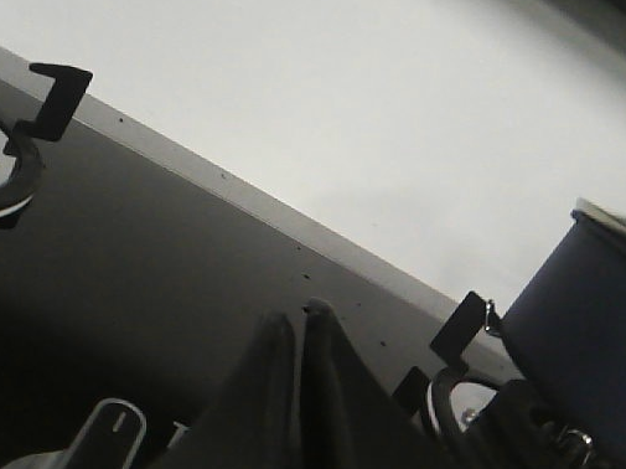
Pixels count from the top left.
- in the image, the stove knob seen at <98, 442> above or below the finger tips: Below
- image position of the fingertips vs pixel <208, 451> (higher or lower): Higher
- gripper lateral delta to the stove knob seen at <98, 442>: Left: 40 mm
